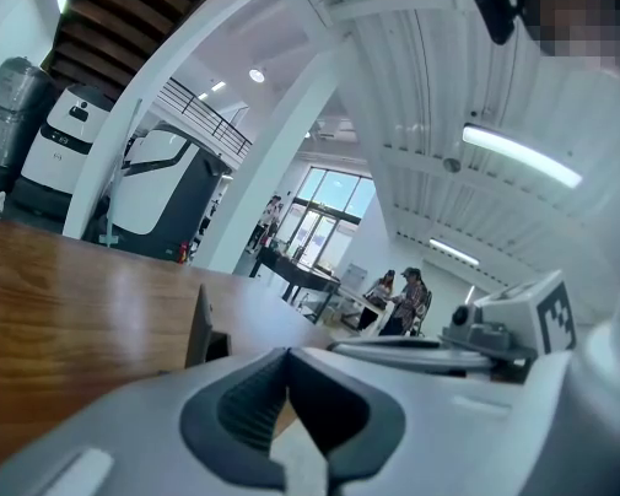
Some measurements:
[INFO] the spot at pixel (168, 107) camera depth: 3.2 m
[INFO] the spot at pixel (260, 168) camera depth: 1.1 m
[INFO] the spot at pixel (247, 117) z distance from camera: 5.1 m
